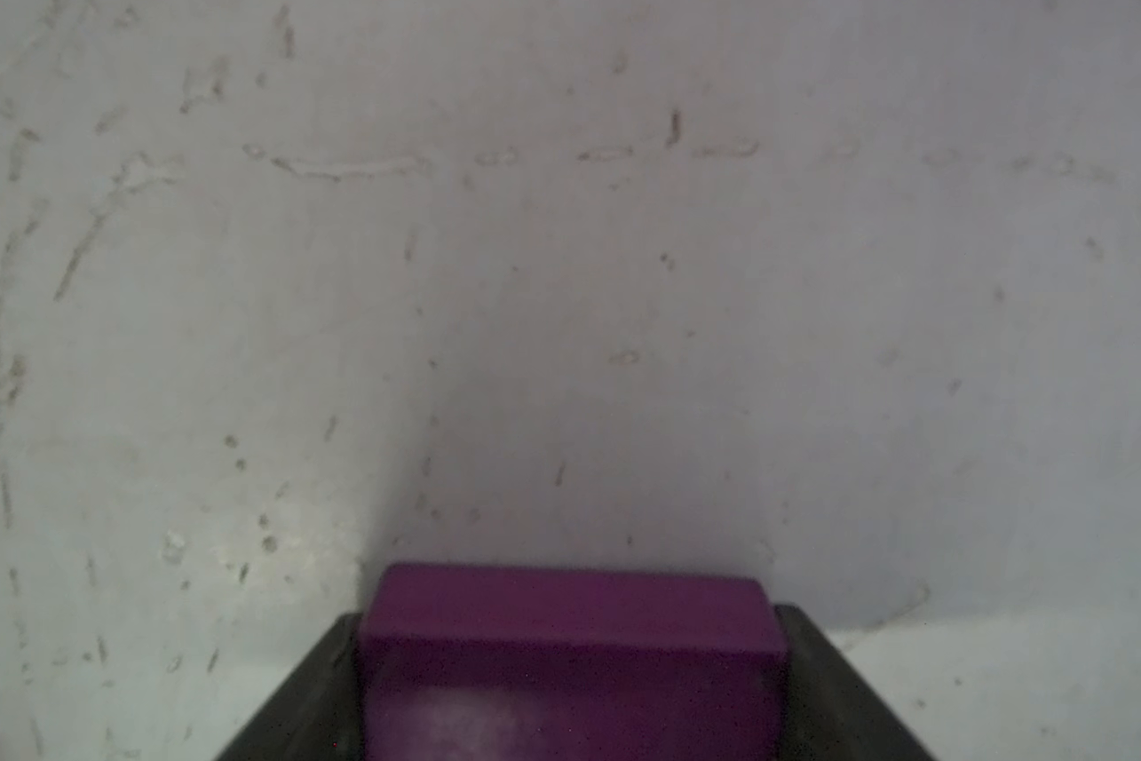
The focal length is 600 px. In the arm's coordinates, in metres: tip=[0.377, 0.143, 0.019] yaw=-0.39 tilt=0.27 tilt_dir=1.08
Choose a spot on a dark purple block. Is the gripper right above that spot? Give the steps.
Dark purple block: pixel (569, 686)
Spot straight below the gripper: (567, 643)
Error right in the picture: about -0.001 m
Error up in the picture: about 0.002 m
Picture right, in the arm's axes = (cos(yaw), sin(yaw)) = (cos(-0.39), sin(-0.39)) = (0.925, -0.380)
Picture up, in the arm's axes = (-sin(yaw), cos(yaw)) = (0.380, 0.925)
Move = error right * picture right + error up * picture up = -0.001 * (0.925, -0.380) + 0.002 * (0.380, 0.925) = (0.000, 0.002) m
Target = tip + move = (0.377, 0.143) + (0.000, 0.002) = (0.377, 0.145) m
Length of the move = sqrt(0.000^2 + 0.002^2) = 0.002 m
Lined up (within 0.02 m)? 0.002 < 0.02, so yes
